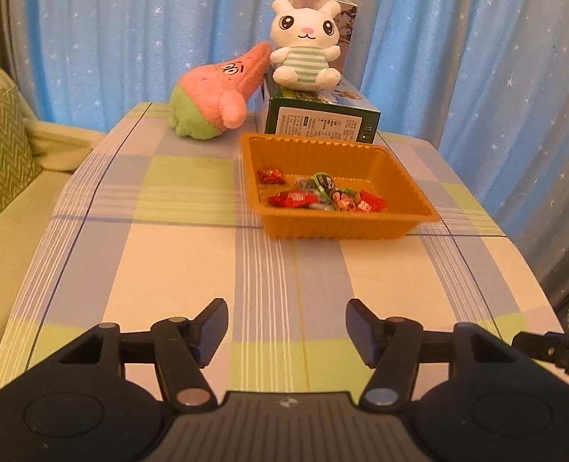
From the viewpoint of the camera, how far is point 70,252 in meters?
0.36

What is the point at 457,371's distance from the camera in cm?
6.5

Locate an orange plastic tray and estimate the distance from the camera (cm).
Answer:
[419, 209], 46.3 cm

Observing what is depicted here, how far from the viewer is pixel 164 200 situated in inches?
18.20

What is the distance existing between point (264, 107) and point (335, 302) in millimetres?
381

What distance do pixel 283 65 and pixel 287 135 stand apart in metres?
0.13

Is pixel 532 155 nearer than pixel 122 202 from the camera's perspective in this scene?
No

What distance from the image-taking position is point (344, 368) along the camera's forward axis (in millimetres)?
319

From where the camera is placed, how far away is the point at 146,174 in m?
0.50

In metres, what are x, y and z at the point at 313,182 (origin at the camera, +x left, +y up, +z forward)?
(-0.046, 0.078, 0.512)

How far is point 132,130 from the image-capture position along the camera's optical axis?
0.60m

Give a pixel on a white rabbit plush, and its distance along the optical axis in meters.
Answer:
(305, 47), 0.489 meters

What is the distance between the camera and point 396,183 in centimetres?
52.6

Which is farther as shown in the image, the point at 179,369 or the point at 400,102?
the point at 400,102

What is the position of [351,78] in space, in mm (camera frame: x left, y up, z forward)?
(-172, 390, 747)

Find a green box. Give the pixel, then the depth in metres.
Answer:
[323, 121], 0.543 metres

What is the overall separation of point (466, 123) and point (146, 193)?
912mm

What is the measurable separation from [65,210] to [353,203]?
440 mm

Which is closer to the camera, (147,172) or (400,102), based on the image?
(147,172)

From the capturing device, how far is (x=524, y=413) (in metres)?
0.04
